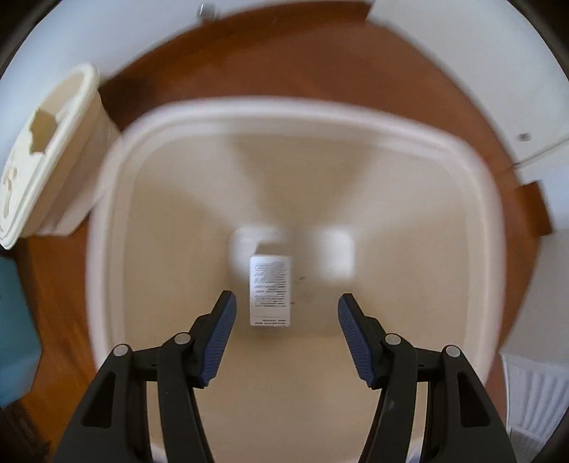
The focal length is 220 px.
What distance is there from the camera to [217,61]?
40.8cm

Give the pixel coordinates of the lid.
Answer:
[39,152]

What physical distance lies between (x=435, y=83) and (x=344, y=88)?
42.2 cm

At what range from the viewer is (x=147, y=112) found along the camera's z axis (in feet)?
1.223

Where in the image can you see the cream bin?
[117,228]

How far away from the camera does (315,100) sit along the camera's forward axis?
1.310 ft

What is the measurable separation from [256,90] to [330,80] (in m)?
0.182

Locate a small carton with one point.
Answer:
(270, 290)

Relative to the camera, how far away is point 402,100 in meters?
0.423

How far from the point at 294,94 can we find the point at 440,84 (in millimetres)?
581

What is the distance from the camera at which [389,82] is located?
0.432m

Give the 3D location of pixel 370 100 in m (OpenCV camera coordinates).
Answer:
(0.204, -0.333, 0.411)

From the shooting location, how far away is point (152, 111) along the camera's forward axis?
374 millimetres

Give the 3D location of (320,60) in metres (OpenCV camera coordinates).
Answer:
(0.098, -0.480, 0.427)

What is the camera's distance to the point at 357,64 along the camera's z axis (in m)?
0.435

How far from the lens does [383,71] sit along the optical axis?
1.445ft
